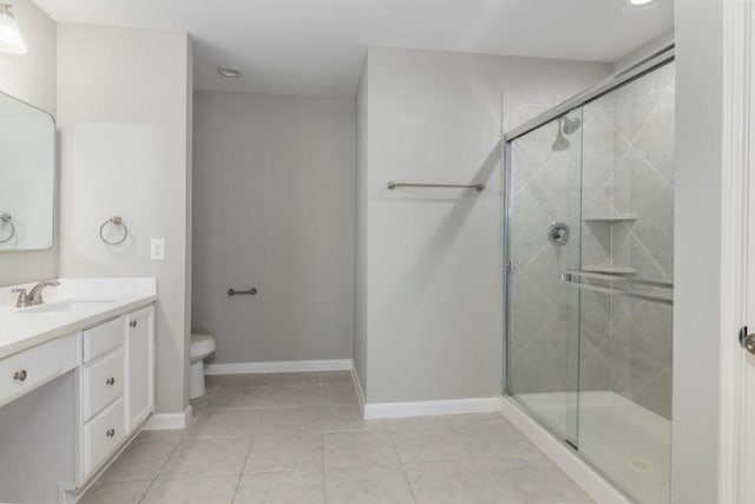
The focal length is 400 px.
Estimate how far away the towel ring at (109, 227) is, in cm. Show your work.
Edge pixels: (98, 230), (128, 230)
Actual span ≈ 18.4 cm
Apparent span = 128 - 98 = 30 px
Distance = focal length * actual span / apparent span = 400 * 18.4 / 30 = 245.3 cm
